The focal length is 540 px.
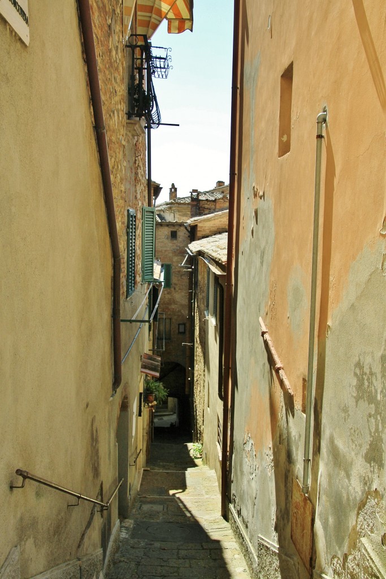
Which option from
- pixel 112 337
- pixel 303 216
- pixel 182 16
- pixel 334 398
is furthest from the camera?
pixel 182 16

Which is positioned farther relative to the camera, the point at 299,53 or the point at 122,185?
the point at 122,185

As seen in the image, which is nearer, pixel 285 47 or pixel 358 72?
pixel 358 72

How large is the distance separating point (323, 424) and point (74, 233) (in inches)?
107

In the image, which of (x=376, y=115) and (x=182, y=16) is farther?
(x=182, y=16)

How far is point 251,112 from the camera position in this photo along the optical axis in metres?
7.17

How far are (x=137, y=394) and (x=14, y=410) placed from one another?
9.40 metres

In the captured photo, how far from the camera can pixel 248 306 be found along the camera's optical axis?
7363 millimetres

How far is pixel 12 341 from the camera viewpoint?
3.08 m

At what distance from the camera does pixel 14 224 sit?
3115mm

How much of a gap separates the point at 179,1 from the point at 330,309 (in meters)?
9.27

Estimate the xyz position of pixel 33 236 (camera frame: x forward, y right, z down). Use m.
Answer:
(3.54, -1.05, -0.35)

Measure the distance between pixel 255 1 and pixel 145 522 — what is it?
27.7 feet

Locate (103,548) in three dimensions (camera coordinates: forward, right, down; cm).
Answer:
(667, -111, 323)

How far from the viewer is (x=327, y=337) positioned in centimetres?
374

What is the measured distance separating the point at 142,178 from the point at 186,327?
16.3 m

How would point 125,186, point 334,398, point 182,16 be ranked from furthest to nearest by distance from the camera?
point 182,16 > point 125,186 > point 334,398

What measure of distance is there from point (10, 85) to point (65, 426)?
2.84m

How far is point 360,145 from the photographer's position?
3117 millimetres

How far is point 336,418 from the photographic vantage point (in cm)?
350

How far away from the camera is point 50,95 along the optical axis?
3.97 metres

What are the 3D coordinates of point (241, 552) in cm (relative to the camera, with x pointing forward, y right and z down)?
(760, 68, 373)

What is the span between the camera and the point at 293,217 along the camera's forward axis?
4754 millimetres
